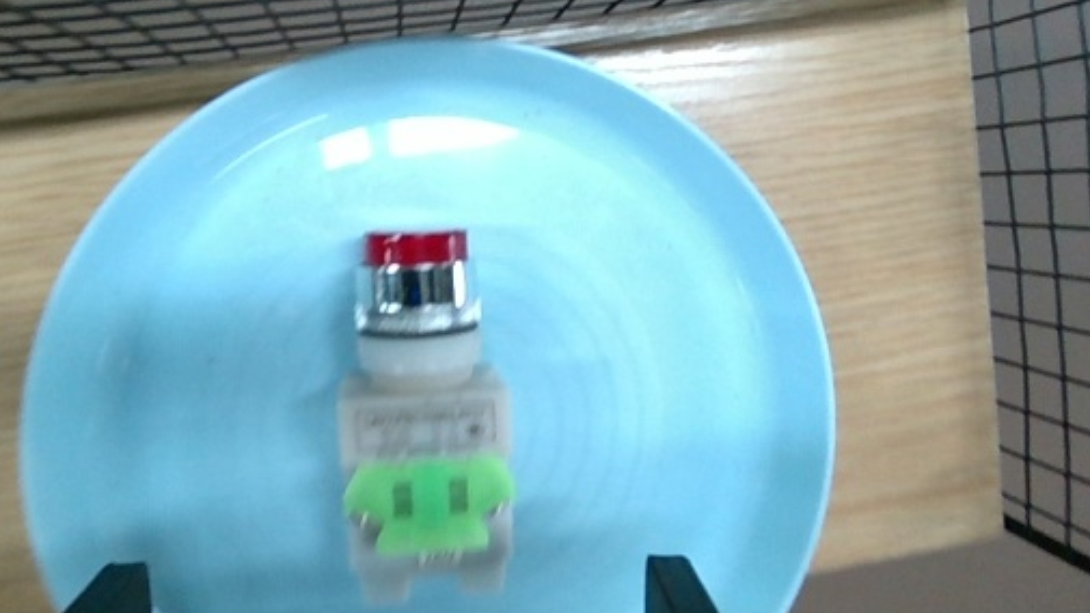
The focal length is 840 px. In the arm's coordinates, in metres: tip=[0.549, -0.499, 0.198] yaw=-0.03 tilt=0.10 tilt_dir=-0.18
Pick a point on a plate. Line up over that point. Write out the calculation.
Plate: at (652, 329)
Where the gripper would land: (399, 531)
Gap right in the picture ≈ 0.065 m
Gap up in the picture ≈ 0.039 m
Picture right, in the arm's axes = (cos(yaw), sin(yaw)) = (cos(-0.03), sin(-0.03)) = (1.000, -0.030)
Picture up, in the arm's axes = (-sin(yaw), cos(yaw)) = (0.030, 1.000)
Move = gap right * picture right + gap up * picture up = 0.065 * (1.000, -0.030) + 0.039 * (0.030, 1.000) = (0.066, 0.037) m
Target = tip + move = (0.549, -0.499) + (0.066, 0.037) = (0.615, -0.462) m
Distance to move = sqrt(0.066^2 + 0.037^2) = 0.076 m
Lined up to begin with (within 0.02 m)? 0.076 >= 0.02, so no
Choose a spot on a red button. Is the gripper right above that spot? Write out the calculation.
Red button: at (389, 247)
Where the gripper would land: (399, 531)
Gap right in the picture ≈ 0.000 m
Gap up in the picture ≈ 0.063 m
Picture right, in the arm's axes = (cos(yaw), sin(yaw)) = (cos(-0.03), sin(-0.03)) = (1.000, -0.030)
Picture up, in the arm's axes = (-sin(yaw), cos(yaw)) = (0.030, 1.000)
Move = gap right * picture right + gap up * picture up = 0.000 * (1.000, -0.030) + 0.063 * (0.030, 1.000) = (0.002, 0.063) m
Target = tip + move = (0.549, -0.499) + (0.002, 0.063) = (0.551, -0.436) m
Distance to move = sqrt(0.002^2 + 0.063^2) = 0.063 m
Lined up (within 0.02 m)? 0.063 >= 0.02, so no
